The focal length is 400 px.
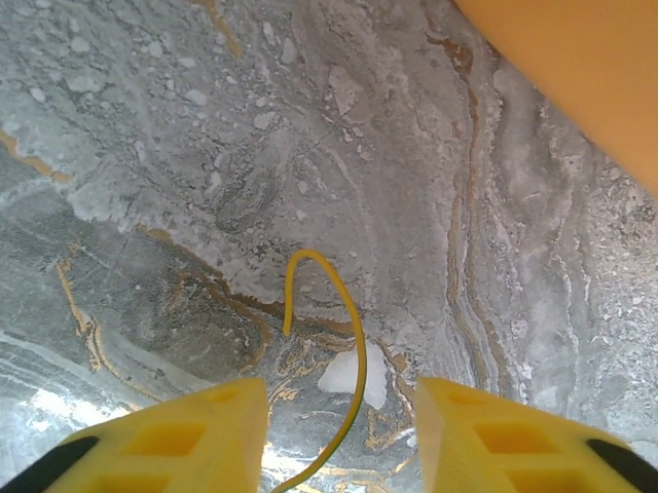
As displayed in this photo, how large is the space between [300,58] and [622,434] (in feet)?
0.552

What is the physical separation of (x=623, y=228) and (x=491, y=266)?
0.167ft

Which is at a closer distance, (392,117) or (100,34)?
(100,34)

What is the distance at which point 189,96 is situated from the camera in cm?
9.0

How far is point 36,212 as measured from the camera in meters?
0.085

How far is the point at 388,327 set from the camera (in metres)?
0.113

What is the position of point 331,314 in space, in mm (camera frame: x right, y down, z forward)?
(-1, 18, 107)

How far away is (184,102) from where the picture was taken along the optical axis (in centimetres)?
9.0

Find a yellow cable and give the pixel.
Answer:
(360, 339)

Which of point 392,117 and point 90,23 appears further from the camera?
point 392,117

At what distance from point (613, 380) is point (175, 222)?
152 millimetres

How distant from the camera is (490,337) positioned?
123 mm

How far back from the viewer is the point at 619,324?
0.449 feet

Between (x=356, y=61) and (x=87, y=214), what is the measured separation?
0.072 metres

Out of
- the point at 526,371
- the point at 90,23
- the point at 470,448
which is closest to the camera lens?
the point at 470,448

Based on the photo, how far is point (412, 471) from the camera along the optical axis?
0.123 meters

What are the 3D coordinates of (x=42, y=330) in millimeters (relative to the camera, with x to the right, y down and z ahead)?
(-65, 19, 89)

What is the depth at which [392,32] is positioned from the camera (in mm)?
101
